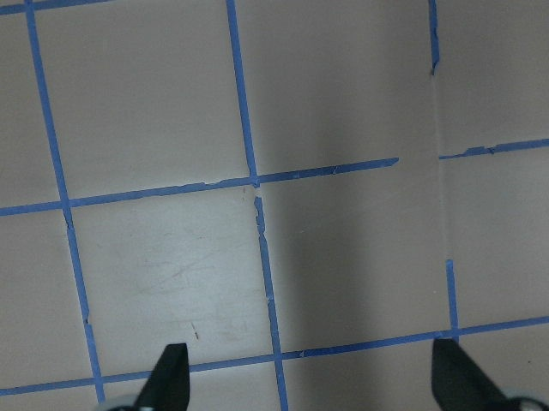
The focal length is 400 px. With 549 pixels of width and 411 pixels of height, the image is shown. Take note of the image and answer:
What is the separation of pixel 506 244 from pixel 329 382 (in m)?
0.300

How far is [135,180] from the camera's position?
0.501 meters

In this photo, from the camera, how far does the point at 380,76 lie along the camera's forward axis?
495 millimetres

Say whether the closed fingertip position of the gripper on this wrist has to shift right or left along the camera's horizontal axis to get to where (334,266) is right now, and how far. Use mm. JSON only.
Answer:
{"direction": "right", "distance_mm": 63}

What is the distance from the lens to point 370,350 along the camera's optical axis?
1.762ft

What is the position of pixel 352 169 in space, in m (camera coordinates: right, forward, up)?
(0.097, 0.507, 0.047)

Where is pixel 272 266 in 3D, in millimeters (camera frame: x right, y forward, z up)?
(-6, 519, -78)

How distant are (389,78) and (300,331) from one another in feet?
1.137

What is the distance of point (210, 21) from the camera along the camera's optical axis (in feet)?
1.578

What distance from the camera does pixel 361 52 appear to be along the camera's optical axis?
0.491 metres

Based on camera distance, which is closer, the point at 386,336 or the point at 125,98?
the point at 125,98

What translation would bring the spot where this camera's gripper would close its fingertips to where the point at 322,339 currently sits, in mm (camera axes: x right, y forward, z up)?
(49, 373, -120)

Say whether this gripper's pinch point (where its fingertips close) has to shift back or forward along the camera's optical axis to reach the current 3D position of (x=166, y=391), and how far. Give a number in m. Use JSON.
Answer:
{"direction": "back", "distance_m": 0.044}

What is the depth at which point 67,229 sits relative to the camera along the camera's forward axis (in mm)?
506

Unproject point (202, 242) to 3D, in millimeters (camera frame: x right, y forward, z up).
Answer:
(-96, 513, -46)

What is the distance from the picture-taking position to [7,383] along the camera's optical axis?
526mm

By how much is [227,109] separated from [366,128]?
176 millimetres

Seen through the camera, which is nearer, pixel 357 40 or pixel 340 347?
pixel 357 40

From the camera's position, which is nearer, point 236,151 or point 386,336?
point 236,151

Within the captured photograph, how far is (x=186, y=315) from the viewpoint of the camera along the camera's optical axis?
524mm

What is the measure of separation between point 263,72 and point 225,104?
0.062m

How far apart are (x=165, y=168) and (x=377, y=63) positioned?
0.969 ft

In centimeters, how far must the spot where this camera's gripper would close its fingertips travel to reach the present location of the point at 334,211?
36.2

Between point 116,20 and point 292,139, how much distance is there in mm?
255

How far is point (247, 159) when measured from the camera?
50.2 cm
